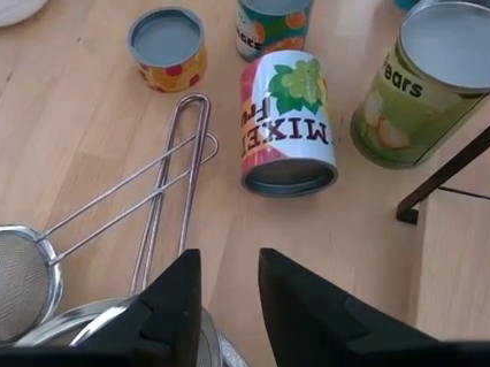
Does a band rising from the image's bottom edge touch the fruit can @ (272, 29) before it touches the green-red-white labelled can @ (289, 162)?
Answer: No.
Suppose a haze effect is added that grows stronger toward the top of the picture; which of the fruit can @ (272, 29) or the green-red-white labelled can @ (289, 162) looks hazier?
Answer: The fruit can.
In the camera image, if the gripper moves a little to the left, is it moving away from or toward the green-red-white labelled can @ (289, 162)?
Answer: Away from.
